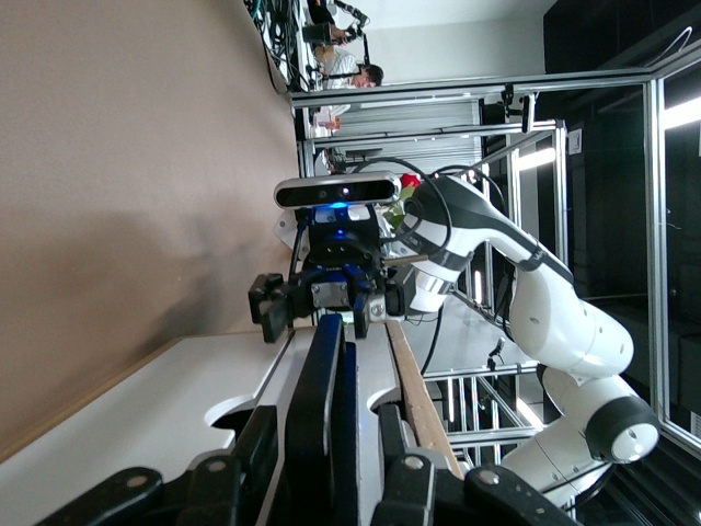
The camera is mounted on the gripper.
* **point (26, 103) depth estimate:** 23.8 cm.
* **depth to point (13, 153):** 22.5 cm.
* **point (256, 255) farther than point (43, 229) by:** 50.8 cm.
